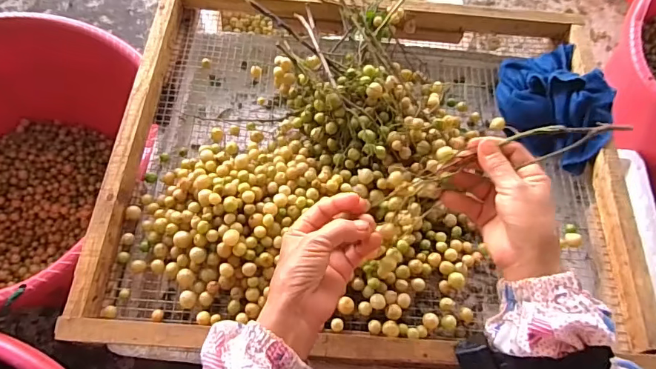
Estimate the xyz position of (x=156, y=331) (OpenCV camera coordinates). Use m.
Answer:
(-0.162, 0.138, 0.418)

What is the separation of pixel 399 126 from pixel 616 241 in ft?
0.877

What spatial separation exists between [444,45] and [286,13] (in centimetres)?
22.7

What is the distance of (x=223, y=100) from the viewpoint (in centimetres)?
61.8

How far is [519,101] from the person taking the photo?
563 millimetres

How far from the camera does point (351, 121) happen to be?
1.721ft

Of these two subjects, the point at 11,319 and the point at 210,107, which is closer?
the point at 210,107

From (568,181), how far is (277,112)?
14.98 inches

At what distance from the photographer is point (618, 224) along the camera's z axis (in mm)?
499

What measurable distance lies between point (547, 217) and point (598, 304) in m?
0.075

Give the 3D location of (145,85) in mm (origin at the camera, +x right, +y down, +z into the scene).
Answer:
(-219, -119, 531)

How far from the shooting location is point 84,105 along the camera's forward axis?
0.905 m

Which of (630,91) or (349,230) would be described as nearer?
(349,230)

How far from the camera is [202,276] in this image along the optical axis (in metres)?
0.465

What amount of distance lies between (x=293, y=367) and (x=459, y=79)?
0.443 meters

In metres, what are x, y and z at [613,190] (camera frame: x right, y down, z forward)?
(0.322, 0.007, 0.513)

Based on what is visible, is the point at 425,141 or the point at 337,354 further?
the point at 425,141

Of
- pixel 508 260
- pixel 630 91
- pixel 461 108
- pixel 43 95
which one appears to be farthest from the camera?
pixel 43 95

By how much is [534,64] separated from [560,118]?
3.15 inches

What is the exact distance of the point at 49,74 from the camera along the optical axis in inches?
32.13

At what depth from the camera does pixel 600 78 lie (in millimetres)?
558

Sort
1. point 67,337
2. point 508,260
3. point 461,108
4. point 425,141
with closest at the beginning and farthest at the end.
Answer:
1. point 508,260
2. point 67,337
3. point 425,141
4. point 461,108

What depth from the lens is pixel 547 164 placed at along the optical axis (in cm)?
57.7
